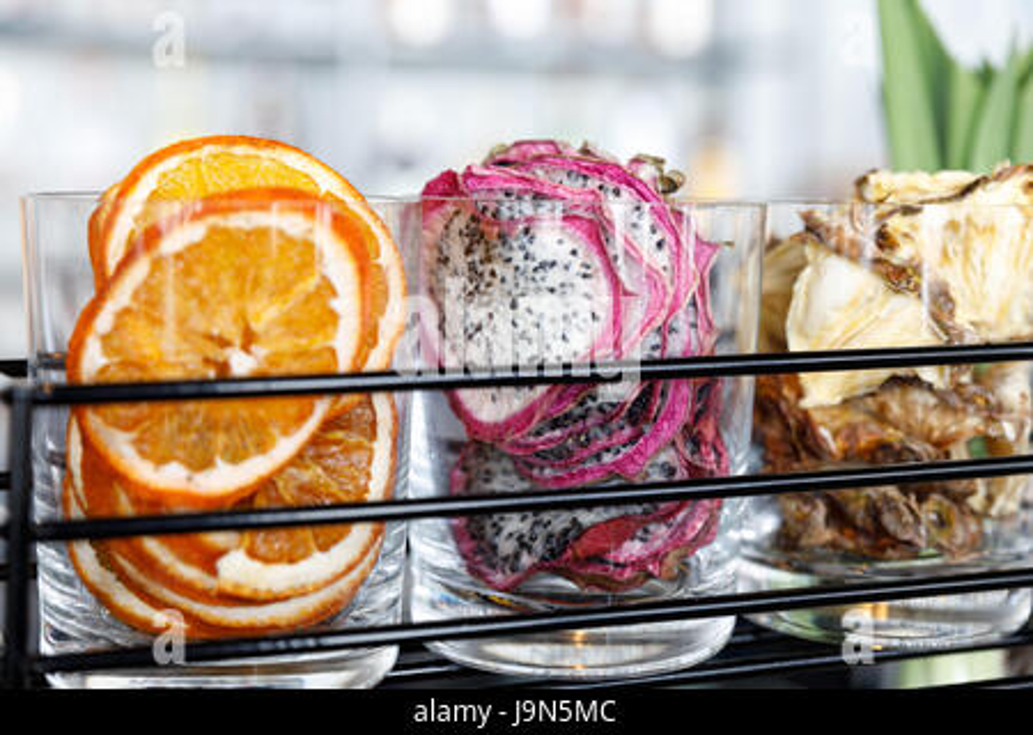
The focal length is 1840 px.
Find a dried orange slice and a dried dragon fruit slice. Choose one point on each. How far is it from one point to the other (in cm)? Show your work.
Dried orange slice: at (276, 550), depth ~ 37.2 cm
Dried dragon fruit slice: at (515, 306), depth ~ 38.6 cm
Offset in the image plane ~ 6.9 cm
Depth offset = 38.6 - 37.2 = 1.4 cm
Straight-line distance = sqrt(offset in the image plane**2 + depth offset**2) = sqrt(6.9**2 + 1.4**2) = 7.0 cm
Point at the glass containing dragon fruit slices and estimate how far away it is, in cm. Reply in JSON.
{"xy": [579, 306], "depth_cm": 38.6}
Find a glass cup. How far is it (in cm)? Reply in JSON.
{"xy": [207, 561], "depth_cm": 36.8}
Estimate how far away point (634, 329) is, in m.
0.390
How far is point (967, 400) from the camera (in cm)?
45.5
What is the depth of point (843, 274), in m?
0.444
